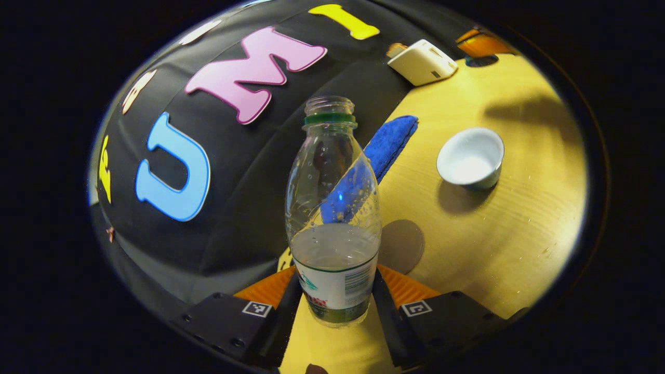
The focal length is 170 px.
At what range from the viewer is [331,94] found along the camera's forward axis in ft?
1.25

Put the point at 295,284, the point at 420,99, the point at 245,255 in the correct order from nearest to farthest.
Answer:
the point at 295,284 < the point at 420,99 < the point at 245,255

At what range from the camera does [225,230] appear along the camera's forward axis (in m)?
0.43

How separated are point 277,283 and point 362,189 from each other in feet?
0.33

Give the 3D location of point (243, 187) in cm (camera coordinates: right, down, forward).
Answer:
(-23.6, -0.6, 39.8)

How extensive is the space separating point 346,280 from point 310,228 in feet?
0.14

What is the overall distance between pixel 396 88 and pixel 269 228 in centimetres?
66.2

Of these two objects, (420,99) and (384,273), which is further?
(420,99)

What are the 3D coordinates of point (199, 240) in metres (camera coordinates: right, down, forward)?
(-0.454, 0.198, 0.404)

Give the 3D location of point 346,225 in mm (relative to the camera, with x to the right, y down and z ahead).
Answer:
(7, 21, 85)

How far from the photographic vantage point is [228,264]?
481 millimetres

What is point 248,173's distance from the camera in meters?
0.39

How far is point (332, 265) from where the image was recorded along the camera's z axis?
8.3 cm

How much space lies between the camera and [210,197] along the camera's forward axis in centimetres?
36.9

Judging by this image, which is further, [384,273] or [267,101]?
[267,101]

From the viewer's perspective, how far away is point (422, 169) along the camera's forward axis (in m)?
0.26

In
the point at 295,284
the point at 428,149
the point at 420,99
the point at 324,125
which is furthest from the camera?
the point at 420,99

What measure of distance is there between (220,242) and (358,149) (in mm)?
567

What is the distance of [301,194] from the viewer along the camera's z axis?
87 millimetres

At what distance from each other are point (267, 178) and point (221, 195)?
0.14m

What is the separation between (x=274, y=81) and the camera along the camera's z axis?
0.31 metres

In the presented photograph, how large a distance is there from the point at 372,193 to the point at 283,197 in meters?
0.40

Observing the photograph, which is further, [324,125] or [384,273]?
[384,273]
